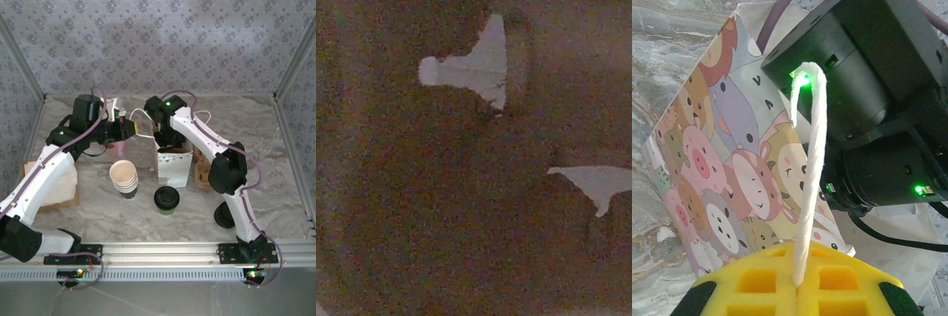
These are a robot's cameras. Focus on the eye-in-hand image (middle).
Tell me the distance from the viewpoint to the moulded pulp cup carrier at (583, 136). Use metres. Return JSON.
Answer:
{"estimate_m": 0.125}
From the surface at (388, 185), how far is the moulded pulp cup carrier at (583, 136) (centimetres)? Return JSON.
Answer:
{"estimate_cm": 4.8}
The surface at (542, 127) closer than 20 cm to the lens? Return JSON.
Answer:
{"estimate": true}
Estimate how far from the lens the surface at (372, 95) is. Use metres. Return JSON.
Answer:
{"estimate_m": 0.093}
